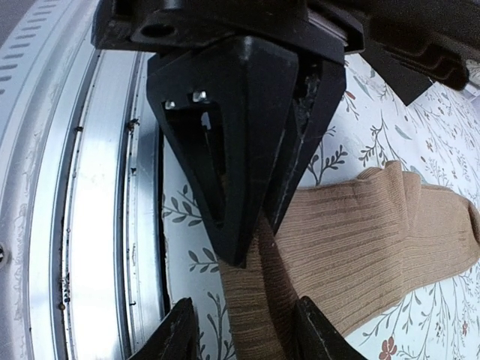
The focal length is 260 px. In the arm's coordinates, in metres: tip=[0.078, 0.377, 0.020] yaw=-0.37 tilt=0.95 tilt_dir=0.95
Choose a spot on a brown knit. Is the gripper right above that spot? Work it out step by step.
Brown knit: at (372, 238)
Spot straight below the gripper: (244, 309)
Error right in the image ≈ 0.083 m
Error up in the image ≈ 0.032 m
Image right, in the arm's axes = (cos(yaw), sin(yaw)) = (cos(-0.37), sin(-0.37)) = (0.932, -0.362)
Image up, in the arm's axes = (-sin(yaw), cos(yaw)) = (0.362, 0.932)
Move = error right × image right + error up × image up = 0.083 × (0.932, -0.362) + 0.032 × (0.362, 0.932) = (0.089, 0.000) m
Target = tip + move = (0.078, 0.377) + (0.089, 0.000) = (0.167, 0.377) m
Distance to move = √(0.089² + 0.000²) = 0.089 m
Lined up (within 0.02 m)? 0.089 ≥ 0.02, so no
